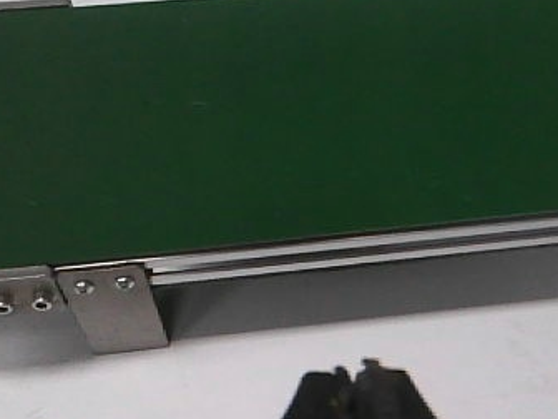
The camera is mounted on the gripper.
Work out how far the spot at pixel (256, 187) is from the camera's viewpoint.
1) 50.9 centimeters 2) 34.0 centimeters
2
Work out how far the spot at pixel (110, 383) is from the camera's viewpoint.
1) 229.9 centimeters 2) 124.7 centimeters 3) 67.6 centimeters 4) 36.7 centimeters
4
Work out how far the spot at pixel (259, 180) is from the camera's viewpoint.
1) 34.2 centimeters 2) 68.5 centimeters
1
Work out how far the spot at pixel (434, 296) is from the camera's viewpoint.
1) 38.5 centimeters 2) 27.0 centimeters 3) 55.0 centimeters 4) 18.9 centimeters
1
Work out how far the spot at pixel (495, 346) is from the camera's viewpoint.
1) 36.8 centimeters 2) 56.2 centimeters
1
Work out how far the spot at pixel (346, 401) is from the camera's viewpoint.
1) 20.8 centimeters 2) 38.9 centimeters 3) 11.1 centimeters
3
